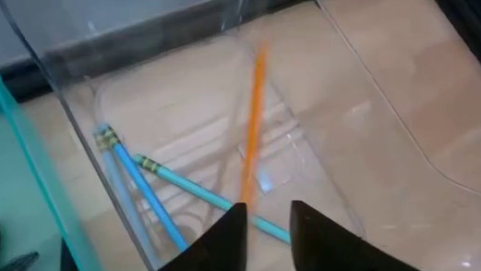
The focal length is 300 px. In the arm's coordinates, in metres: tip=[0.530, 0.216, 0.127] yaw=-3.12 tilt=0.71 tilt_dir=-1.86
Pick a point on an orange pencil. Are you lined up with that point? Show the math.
Orange pencil: at (252, 129)
Where the gripper would land if it went straight down: (207, 240)
Gap right in the picture ≈ 0.035 m
Gap up in the picture ≈ 0.090 m
Picture right, in the arm's axes = (cos(yaw), sin(yaw)) = (cos(-3.12), sin(-3.12)) = (-1.000, -0.022)
Picture up, in the arm's axes = (-sin(yaw), cos(yaw)) = (0.022, -1.000)
Move = gap right * picture right + gap up * picture up = 0.035 * (-1.000, -0.022) + 0.090 * (0.022, -1.000) = (-0.033, -0.091) m
Target = tip + move = (0.530, 0.216) + (-0.033, -0.091) = (0.497, 0.125) m
Distance to move = sqrt((-0.033)^2 + (-0.091)^2) = 0.097 m
Lined up (within 0.02 m)? 0.097 >= 0.02, so no
